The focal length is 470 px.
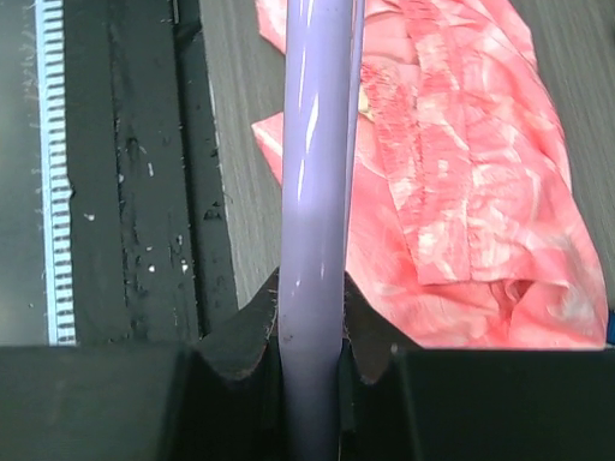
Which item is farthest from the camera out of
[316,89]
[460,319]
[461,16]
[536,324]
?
[461,16]

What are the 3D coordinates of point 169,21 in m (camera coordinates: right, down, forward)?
(-0.131, -0.200, 0.448)

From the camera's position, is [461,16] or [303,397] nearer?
[303,397]

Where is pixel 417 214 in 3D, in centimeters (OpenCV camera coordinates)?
(9.4, -1.4, 40.0)

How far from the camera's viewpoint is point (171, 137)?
0.431m

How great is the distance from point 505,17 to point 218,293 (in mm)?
359

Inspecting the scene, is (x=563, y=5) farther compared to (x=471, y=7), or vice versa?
(x=563, y=5)

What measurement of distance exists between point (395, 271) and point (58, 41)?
37.6 cm

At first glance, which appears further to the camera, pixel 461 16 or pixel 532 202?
pixel 461 16

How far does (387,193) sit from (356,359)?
33.6 centimetres

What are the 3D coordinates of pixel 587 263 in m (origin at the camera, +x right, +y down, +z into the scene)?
(0.229, 0.027, 0.376)

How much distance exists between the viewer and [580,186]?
1.377 feet

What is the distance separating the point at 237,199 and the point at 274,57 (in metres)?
0.141

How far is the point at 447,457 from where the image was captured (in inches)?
1.16

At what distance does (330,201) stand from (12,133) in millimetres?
451

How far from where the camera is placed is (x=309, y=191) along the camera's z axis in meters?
0.080

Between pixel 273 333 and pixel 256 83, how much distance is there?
0.381 meters

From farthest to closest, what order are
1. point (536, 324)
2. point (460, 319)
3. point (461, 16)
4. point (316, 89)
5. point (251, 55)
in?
point (251, 55), point (461, 16), point (460, 319), point (536, 324), point (316, 89)

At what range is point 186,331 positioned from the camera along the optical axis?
40.5 centimetres

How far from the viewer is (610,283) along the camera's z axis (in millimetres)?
406

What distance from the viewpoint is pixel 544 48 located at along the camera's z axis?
17.31 inches

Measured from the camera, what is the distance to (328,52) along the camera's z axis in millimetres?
79

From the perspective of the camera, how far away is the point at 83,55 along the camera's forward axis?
0.440m
